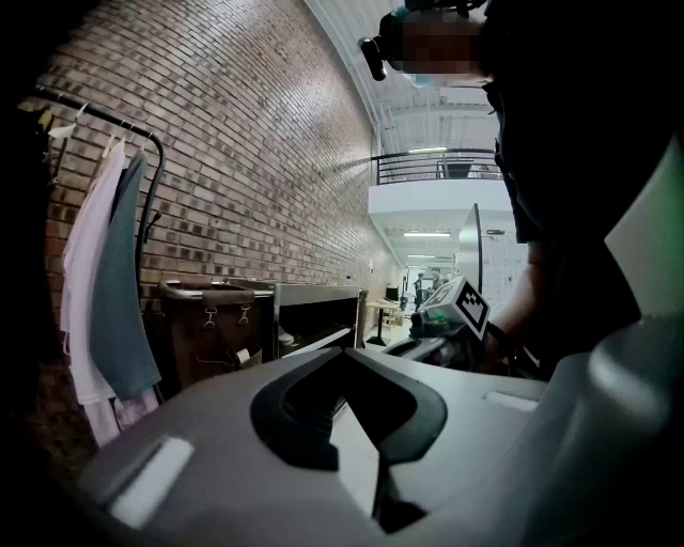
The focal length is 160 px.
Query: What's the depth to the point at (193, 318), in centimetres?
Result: approximately 31 centimetres
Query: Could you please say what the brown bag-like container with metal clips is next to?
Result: It is next to a low, open-fronted unit that stands along the wall.
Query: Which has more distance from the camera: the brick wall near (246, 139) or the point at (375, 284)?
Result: the point at (375, 284)
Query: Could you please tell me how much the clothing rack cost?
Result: Sorry, the photo can't show its price.
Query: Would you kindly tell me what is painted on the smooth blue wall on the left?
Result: Actually, that wall is brownish brick.
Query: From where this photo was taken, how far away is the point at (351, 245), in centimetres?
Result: approximately 232 centimetres
